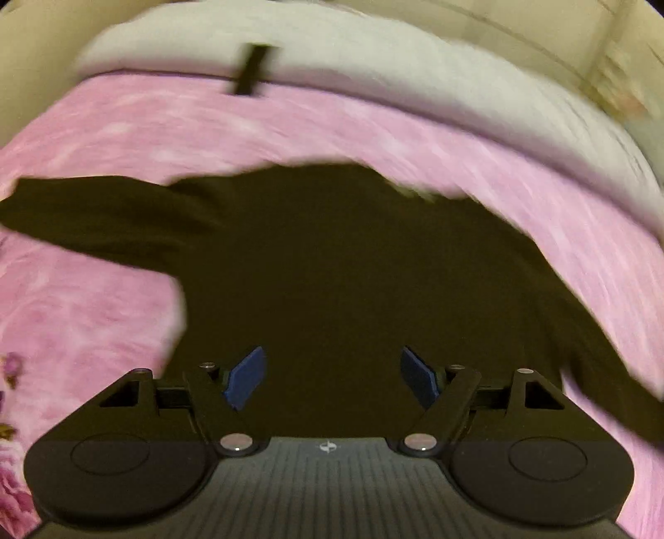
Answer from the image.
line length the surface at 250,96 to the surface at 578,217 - 74.1 cm
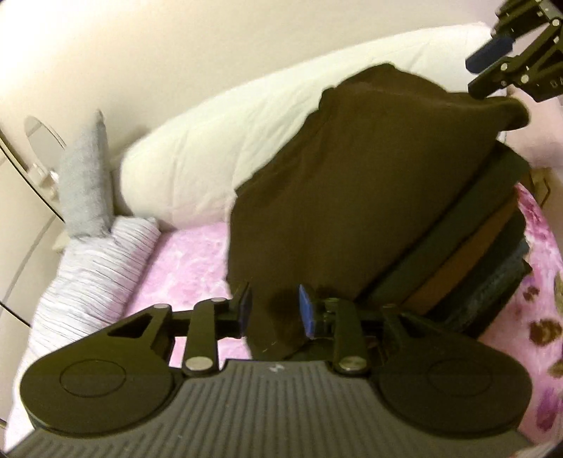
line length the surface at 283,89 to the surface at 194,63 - 33.5 cm
